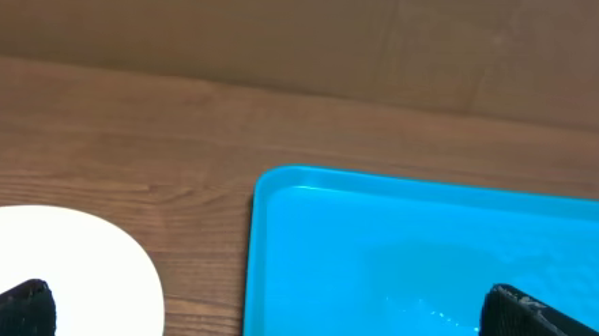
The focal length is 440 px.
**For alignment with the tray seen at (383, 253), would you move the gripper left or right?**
Right

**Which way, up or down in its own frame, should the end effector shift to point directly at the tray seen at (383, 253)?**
Down

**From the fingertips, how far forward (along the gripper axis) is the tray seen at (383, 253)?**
0.211 m

